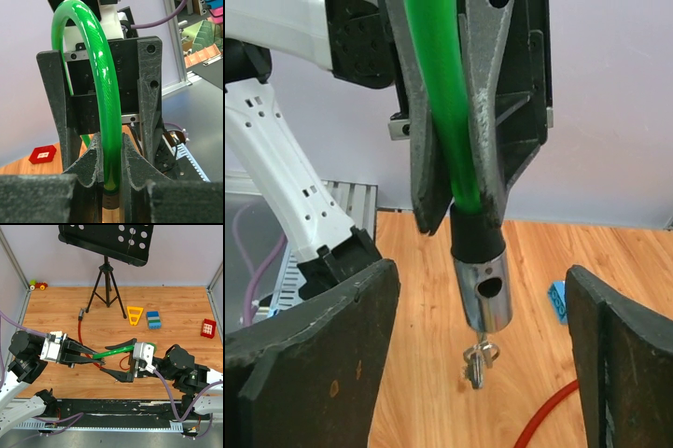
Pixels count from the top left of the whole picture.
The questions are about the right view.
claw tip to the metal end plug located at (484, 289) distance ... 1 centimetre
